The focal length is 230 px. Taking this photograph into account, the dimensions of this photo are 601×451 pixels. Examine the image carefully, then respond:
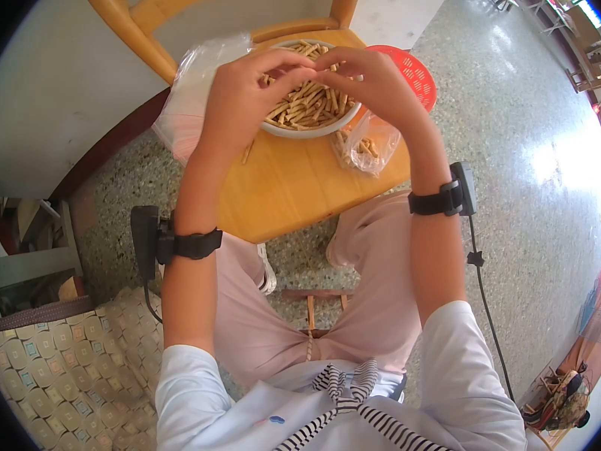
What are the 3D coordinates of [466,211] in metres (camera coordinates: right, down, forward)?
(0.207, -0.017, 0.235)

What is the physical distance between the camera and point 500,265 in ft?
2.660

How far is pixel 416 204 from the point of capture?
241 millimetres

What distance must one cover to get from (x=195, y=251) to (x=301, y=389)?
29.6 cm

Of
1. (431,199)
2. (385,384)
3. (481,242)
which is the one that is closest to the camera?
(431,199)

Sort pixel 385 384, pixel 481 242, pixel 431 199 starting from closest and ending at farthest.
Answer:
pixel 431 199 < pixel 385 384 < pixel 481 242

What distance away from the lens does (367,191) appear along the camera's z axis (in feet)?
1.220

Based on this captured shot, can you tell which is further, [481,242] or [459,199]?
[481,242]

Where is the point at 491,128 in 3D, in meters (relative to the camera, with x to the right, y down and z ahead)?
(0.964, -0.497, 0.795)

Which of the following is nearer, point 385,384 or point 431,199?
point 431,199

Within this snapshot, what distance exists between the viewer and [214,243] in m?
0.234

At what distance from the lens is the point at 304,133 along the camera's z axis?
1.005 feet

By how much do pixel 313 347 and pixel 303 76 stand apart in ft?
1.397

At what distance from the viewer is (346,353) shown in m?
0.373

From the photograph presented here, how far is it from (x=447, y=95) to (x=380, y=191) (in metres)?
0.846

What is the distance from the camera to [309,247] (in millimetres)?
802

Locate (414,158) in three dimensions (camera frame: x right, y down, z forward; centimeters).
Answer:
(12.2, -7.2, 22.0)

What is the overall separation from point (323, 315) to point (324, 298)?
74 millimetres

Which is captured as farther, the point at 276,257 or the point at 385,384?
the point at 276,257

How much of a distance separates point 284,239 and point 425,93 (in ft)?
2.050

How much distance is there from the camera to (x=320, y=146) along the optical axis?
37.0 cm

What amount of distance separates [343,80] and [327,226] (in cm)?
62.2

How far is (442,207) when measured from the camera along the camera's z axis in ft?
0.709
